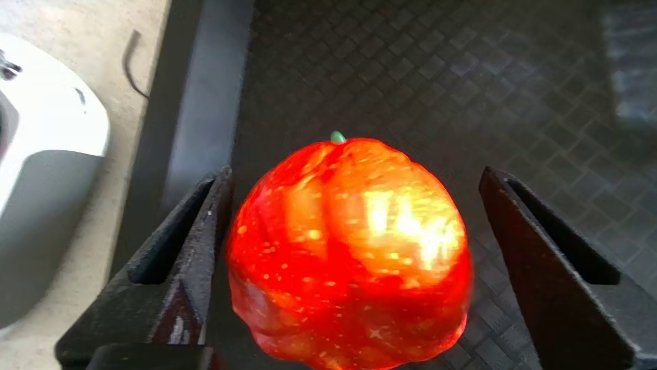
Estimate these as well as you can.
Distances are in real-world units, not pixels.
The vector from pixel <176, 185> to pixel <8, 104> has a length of 95 mm.
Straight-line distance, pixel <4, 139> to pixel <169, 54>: 94 mm.
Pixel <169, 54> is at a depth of 210 mm.
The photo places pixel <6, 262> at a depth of 186 mm.
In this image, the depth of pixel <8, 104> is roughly 187 mm.
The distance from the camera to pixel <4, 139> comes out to 184 mm.
